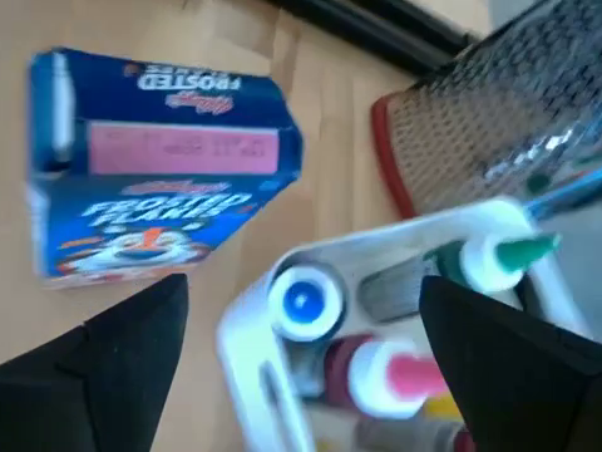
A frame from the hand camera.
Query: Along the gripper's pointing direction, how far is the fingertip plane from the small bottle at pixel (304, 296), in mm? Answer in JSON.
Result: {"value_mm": 44}
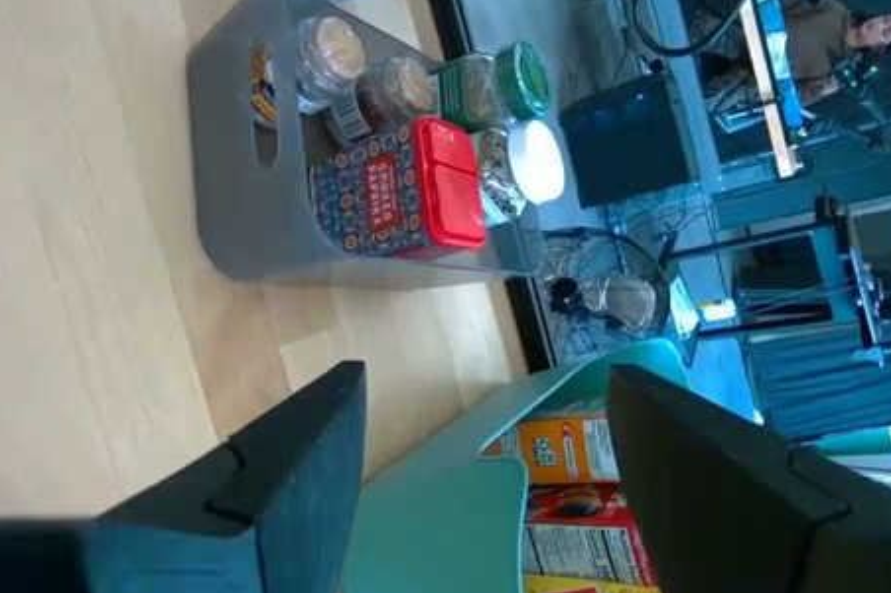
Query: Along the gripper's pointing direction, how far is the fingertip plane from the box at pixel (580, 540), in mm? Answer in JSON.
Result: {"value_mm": 203}
